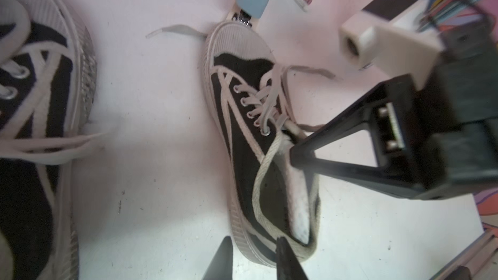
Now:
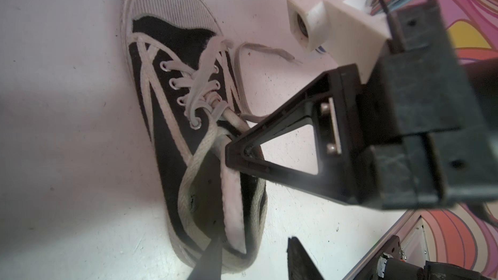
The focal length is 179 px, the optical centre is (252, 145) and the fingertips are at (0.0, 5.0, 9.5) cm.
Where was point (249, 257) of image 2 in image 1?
[311, 246]
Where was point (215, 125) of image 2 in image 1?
[281, 132]
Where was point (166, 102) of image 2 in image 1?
[240, 115]
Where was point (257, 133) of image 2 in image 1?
[318, 137]
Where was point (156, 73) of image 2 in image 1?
[231, 94]
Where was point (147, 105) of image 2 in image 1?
[226, 118]
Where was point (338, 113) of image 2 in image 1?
[397, 113]
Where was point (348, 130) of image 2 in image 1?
[408, 127]
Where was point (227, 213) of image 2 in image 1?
[294, 203]
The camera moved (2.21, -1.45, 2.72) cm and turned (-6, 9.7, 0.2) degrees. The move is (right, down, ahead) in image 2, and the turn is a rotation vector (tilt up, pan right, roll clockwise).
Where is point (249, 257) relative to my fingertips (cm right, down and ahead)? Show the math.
Match in image 1: (311, 246)
Lens distortion: small
With the camera's turn undone = (311, 246) rotated by (6, -9.7, -0.2) degrees = (277, 219)
Shift in y = 219 - 257 = -38 px
Pixels from centre = 219 - 145 = 74 px
Depth = (focal length * move down - pixels from centre * move ahead) / shift = (179 * (-1.45) - 74 * 2.72) / (-38) = (-259.55 - 201.28) / (-38) = -460.83 / (-38) = 12.1 cm
Right of the camera ≈ -0.2 cm
Down from the camera ≈ 7.1 cm
From the fingertips = (right, down, depth) - fingertips = (-0.2, 7.1, 12.1) - (0.0, 5.0, 9.5) = (-0.2, 2.1, 2.6) cm
Between the fingers? no
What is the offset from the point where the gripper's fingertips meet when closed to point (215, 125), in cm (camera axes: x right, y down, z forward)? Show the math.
Match in image 1: (281, 132)
Lens distortion: small
With the camera's turn undone = (281, 132) rotated by (6, -9.7, -0.2) degrees = (251, 113)
Shift in x = 251 - 215 = 36 px
Pixels from centre = 251 - 252 = -1 px
Depth = (focal length * move right - pixels from centre * move ahead) / shift = (179 * 2.21 - (-1) * 2.72) / 36 = (395.59 - (-2.72)) / 36 = 398.31 / 36 = 11.1 cm
Right of the camera = (x - centre x) * depth / focal length = (215 - 252) * 11.1 / 179 = -2.3 cm
Down from the camera = (y - centre y) * depth / focal length = (125 - 145) * 11.1 / 179 = -1.2 cm
From the fingertips = (right, down, depth) - fingertips = (-2.3, -1.2, 11.1) - (0.0, 5.0, 9.5) = (-2.3, -6.2, 1.6) cm
Between the fingers? no
